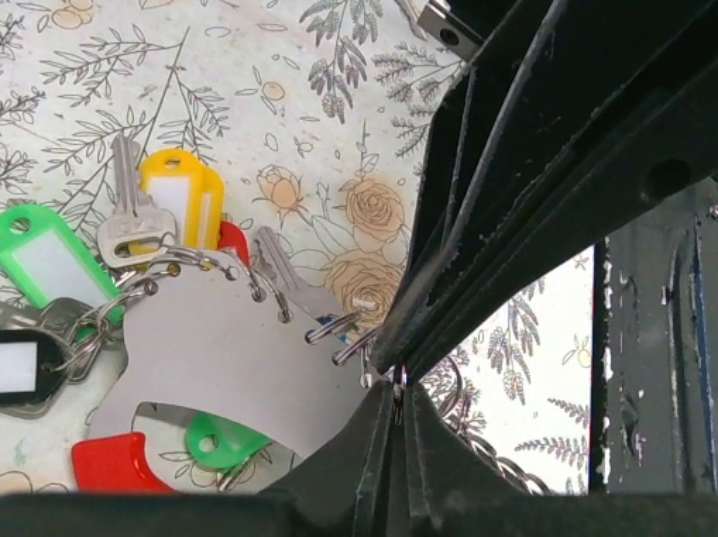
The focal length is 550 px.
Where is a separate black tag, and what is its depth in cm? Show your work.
Position in the image: (6, 368)
Edge pixels: (10, 330), (10, 405)
Size in the image = 405 − 330 = 75 px
Real size ≈ 2.2 cm
Depth = focal length × real size / size in the image = 550 × 2.2 / 75 = 16.1 cm
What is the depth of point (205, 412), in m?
0.154
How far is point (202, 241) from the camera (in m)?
0.185
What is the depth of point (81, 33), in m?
0.201
